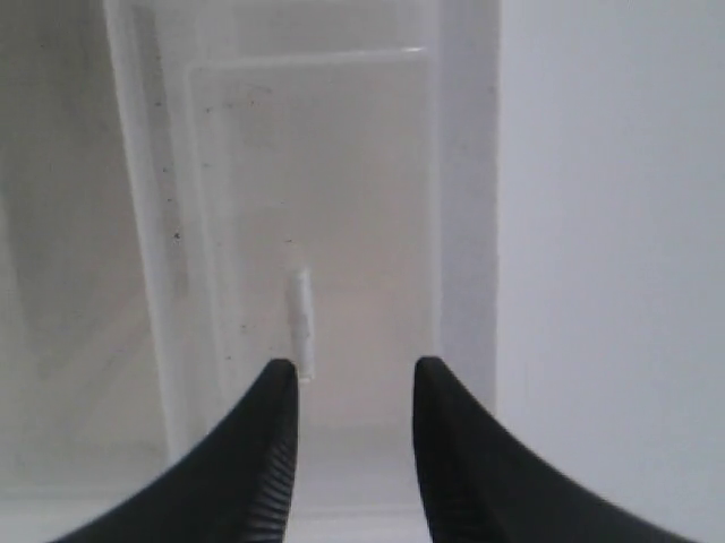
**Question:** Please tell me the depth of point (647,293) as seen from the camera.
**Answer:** 6.3 inches.

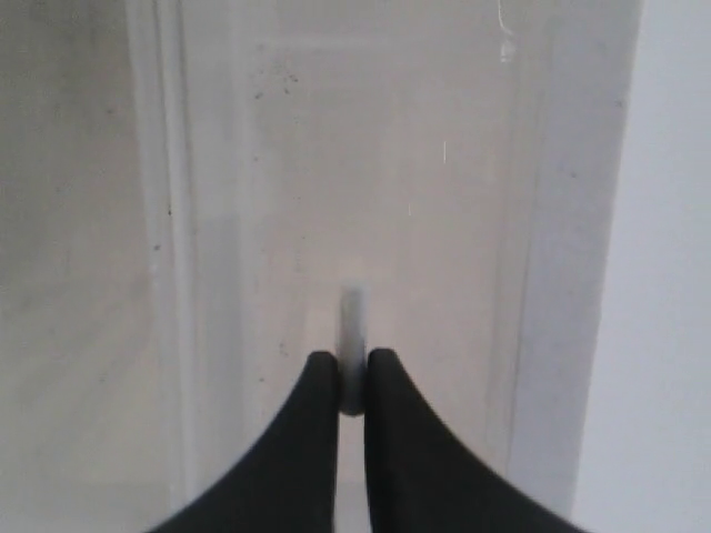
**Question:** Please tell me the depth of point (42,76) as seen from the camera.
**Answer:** 7.1 inches.

